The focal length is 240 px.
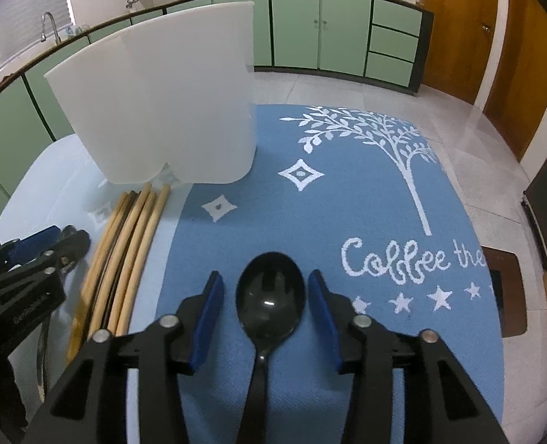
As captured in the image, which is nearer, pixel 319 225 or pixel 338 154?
pixel 319 225

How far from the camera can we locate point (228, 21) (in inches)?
3.06

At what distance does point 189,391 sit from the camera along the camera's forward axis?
89mm

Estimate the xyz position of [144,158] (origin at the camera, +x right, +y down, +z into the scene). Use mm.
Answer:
(-99, -49, 157)

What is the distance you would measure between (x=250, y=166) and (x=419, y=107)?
1.798m

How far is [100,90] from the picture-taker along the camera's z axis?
0.097 meters

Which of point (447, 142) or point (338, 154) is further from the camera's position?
point (447, 142)

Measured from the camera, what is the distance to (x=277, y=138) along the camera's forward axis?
19.8 cm

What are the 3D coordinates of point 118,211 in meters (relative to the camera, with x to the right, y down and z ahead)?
(-0.120, -0.008, 0.152)

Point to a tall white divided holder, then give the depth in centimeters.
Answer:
(165, 97), 10.6 centimeters

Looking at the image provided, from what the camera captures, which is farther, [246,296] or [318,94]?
[318,94]

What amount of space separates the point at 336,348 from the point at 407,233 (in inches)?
4.11

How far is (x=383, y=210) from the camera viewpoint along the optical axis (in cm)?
15.0

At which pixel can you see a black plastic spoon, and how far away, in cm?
[270, 295], 10.5 cm

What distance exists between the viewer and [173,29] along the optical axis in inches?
2.83

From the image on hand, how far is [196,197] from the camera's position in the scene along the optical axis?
161mm

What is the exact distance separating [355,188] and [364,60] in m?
1.811

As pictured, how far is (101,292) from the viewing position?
0.111m

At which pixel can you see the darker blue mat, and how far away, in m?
(341, 207), 0.152 m

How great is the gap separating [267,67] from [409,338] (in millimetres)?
2038
